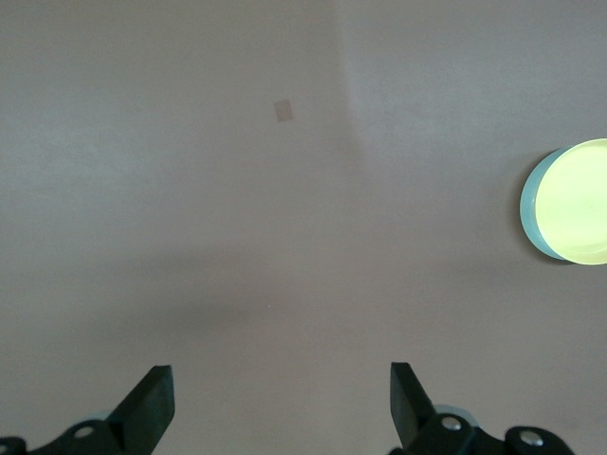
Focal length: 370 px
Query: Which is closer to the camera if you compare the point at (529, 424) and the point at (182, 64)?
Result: The point at (182, 64)
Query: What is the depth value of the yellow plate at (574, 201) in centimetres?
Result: 54.8 cm
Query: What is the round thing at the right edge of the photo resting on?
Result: It is resting on a plain, greyish surface.
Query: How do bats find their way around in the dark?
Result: Many bats make high-pitched calls and listen for the echoes.
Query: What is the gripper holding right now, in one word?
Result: Nothing
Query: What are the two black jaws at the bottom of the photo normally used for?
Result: Gripping and picking things up
